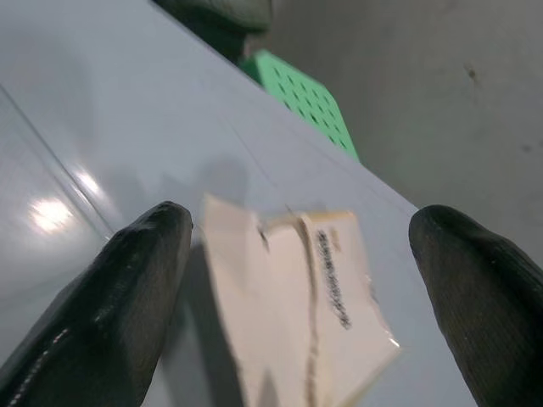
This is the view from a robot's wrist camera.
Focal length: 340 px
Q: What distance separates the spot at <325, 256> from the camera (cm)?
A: 20.4 centimetres, roughly.
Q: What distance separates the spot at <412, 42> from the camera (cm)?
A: 85.4 centimetres, roughly.
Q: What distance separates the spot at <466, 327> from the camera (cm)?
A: 7.7 centimetres, roughly.
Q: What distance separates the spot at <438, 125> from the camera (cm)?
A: 78.3 centimetres, roughly.
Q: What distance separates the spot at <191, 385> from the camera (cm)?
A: 12.6 centimetres, roughly.
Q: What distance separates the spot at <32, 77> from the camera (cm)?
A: 13.9 centimetres, roughly.
